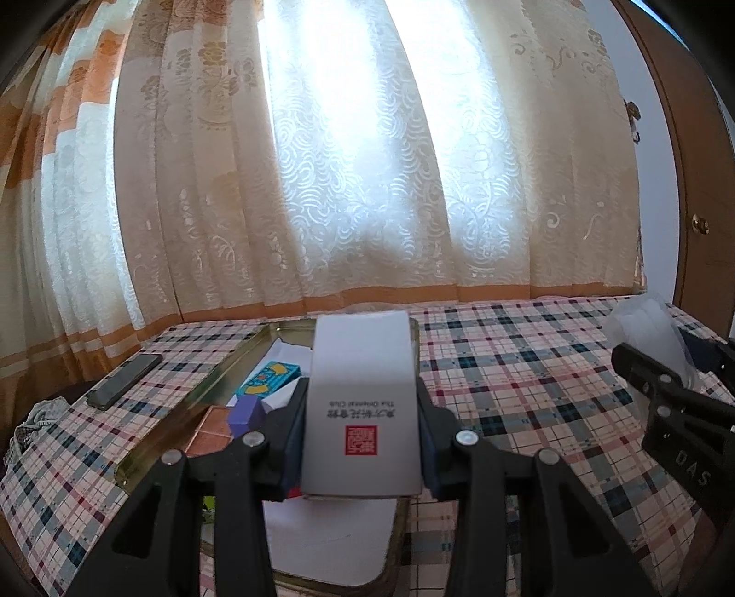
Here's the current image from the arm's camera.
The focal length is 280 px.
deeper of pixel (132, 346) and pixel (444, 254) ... pixel (132, 346)
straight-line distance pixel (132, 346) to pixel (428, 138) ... 82.9 cm
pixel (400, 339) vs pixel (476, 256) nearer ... pixel (400, 339)
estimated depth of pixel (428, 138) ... 38.8 cm
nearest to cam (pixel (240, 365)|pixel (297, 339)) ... pixel (240, 365)
